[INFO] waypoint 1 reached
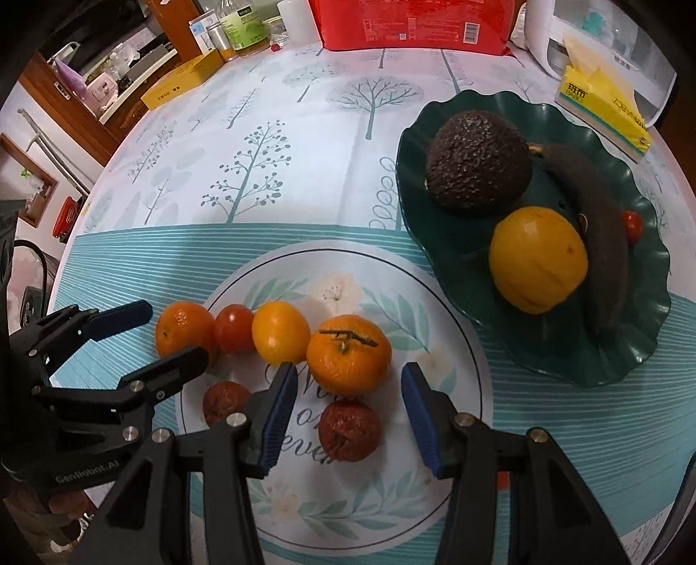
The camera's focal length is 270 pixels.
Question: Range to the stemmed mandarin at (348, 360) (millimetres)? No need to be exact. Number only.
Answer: 110

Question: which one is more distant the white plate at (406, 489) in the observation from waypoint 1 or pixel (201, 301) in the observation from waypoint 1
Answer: pixel (201, 301) in the observation from waypoint 1

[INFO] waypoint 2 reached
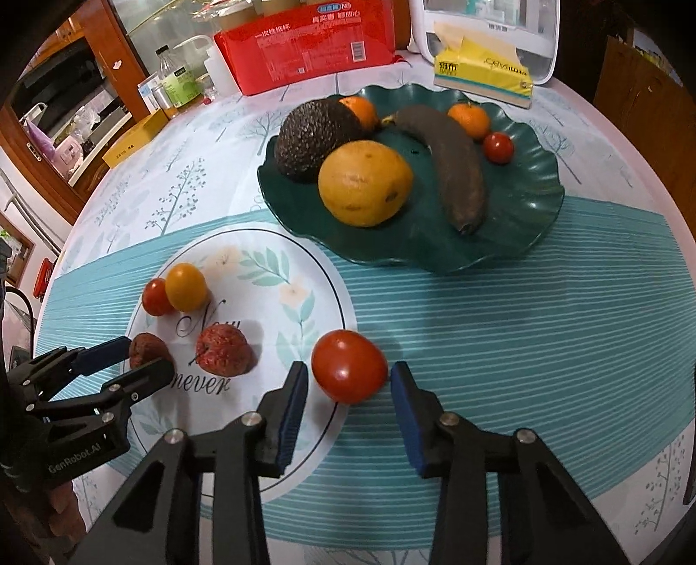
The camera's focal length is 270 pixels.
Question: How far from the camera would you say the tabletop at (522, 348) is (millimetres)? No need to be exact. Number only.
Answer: 122

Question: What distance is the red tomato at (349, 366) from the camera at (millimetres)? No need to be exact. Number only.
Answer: 109

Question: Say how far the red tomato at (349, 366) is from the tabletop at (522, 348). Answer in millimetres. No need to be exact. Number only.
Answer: 96

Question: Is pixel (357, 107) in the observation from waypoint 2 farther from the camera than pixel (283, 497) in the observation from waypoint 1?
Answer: yep

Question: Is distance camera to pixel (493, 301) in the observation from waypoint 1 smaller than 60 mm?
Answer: nope

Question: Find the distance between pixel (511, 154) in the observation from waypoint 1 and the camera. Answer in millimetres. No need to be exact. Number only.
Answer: 103

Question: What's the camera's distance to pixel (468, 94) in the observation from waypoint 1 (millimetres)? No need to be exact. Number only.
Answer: 155

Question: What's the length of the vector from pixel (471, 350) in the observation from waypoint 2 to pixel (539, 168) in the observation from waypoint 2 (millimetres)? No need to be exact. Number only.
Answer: 154

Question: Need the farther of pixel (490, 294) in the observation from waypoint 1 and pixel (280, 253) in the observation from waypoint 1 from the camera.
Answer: pixel (280, 253) in the observation from waypoint 1

